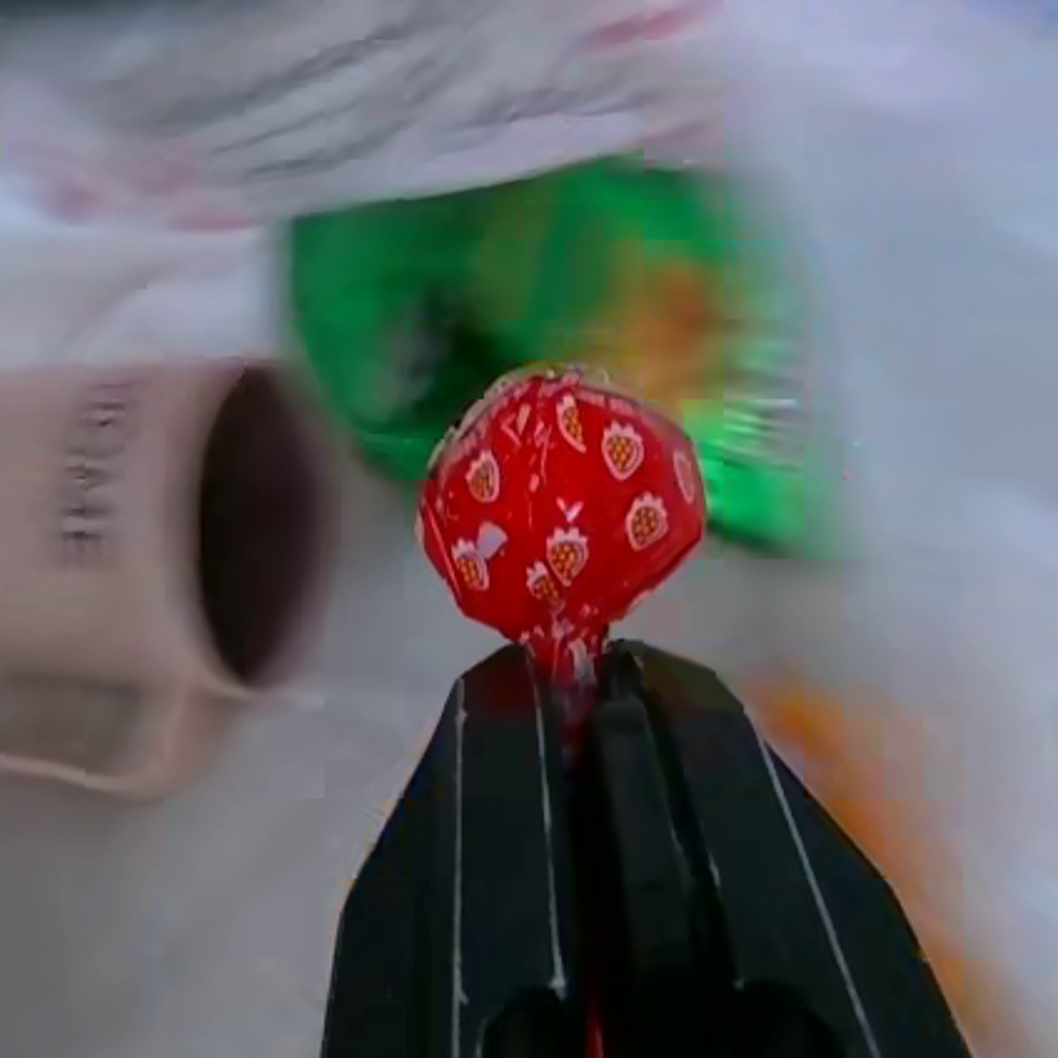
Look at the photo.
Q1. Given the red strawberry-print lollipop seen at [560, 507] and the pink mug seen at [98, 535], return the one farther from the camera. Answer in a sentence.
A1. Of the two, the red strawberry-print lollipop seen at [560, 507] and the pink mug seen at [98, 535], the farther is the pink mug.

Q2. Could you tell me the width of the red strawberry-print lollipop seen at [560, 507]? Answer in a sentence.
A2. To fit around the red strawberry-print lollipop seen at [560, 507], the fingers should spread 25 millimetres.

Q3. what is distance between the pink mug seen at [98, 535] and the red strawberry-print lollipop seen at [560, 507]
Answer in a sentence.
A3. The actual distance between the pink mug seen at [98, 535] and the red strawberry-print lollipop seen at [560, 507] is close to 138 millimetres.

